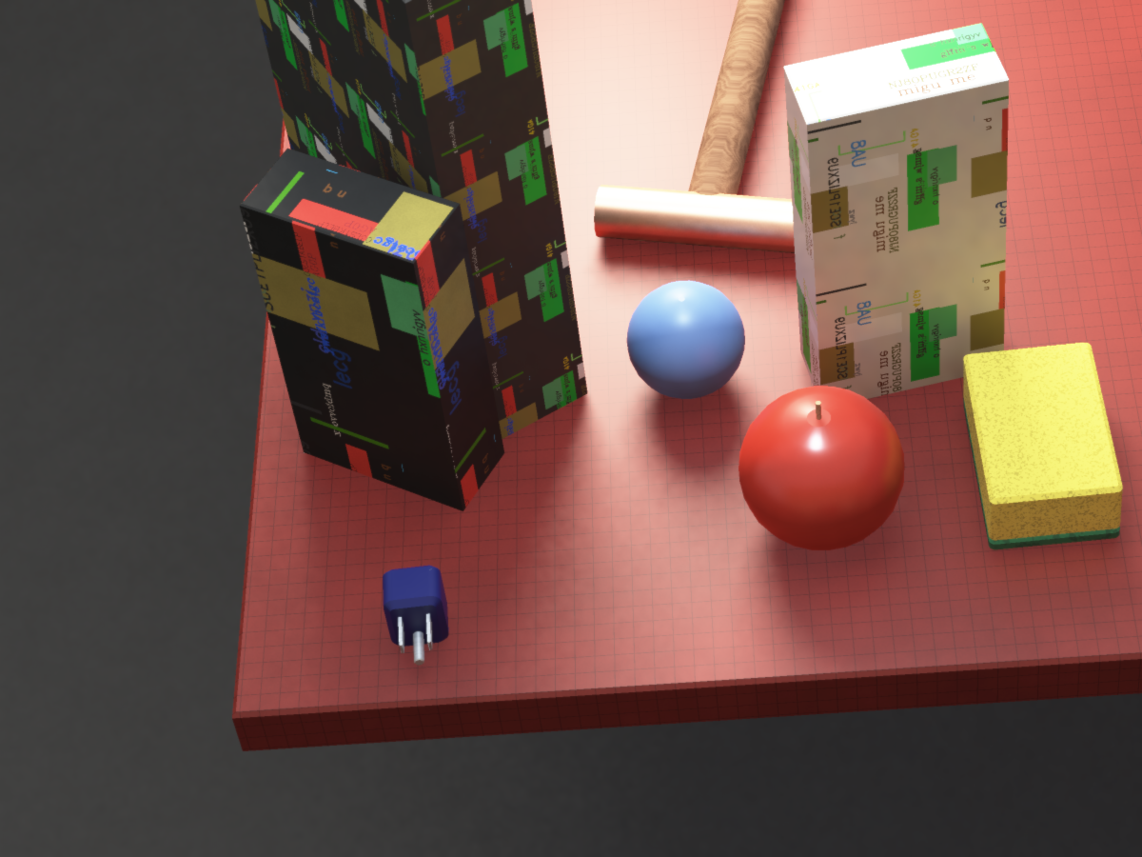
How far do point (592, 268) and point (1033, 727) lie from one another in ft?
3.27

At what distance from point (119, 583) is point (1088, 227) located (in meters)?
1.28

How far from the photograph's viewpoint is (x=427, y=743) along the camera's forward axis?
7.814 feet

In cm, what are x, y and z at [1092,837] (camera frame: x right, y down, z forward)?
(40.8, 32.0, 225.9)

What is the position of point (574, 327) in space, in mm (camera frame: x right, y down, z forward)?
(2, -48, 1369)

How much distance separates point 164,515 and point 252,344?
21.3 centimetres

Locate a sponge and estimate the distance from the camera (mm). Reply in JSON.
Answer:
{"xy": [1041, 447], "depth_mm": 1310}

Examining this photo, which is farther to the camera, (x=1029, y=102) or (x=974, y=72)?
(x=1029, y=102)

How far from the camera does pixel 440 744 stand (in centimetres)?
238.0

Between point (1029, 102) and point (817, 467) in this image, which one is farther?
point (1029, 102)

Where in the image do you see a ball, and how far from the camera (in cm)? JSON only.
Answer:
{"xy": [685, 339], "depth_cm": 135.7}

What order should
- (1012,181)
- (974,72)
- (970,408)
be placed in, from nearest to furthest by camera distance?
1. (974,72)
2. (970,408)
3. (1012,181)

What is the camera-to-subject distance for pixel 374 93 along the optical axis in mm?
1280

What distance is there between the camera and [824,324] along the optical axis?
4.399 feet

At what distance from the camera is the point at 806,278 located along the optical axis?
4.400 feet

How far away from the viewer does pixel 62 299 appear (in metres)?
2.77

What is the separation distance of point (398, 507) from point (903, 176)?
288mm

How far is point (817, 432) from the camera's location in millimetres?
1285

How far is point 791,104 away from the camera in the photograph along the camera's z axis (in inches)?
50.16
